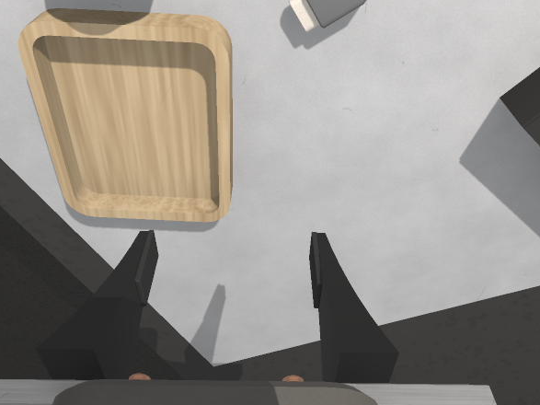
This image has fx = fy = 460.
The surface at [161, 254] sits 29.4 centimetres from the camera.
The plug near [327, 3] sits 18.4 centimetres from the camera.
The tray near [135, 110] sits 22.5 centimetres from the camera.
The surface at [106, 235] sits 28.4 centimetres from the camera.
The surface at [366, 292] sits 31.5 centimetres from the camera.
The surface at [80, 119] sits 22.8 centimetres from the camera.
